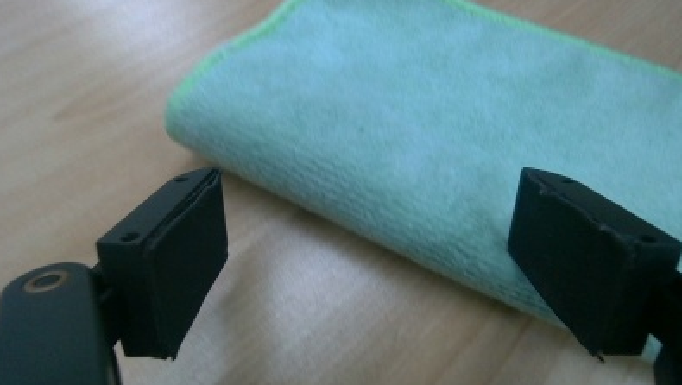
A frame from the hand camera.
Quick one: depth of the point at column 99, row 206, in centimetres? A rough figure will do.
13 centimetres
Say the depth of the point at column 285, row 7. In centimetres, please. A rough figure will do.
16 centimetres
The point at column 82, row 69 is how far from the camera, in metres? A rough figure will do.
0.15 metres
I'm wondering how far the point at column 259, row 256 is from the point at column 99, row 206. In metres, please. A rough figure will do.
0.06 metres
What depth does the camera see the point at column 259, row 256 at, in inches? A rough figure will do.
5 inches
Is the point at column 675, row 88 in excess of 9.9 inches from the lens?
no
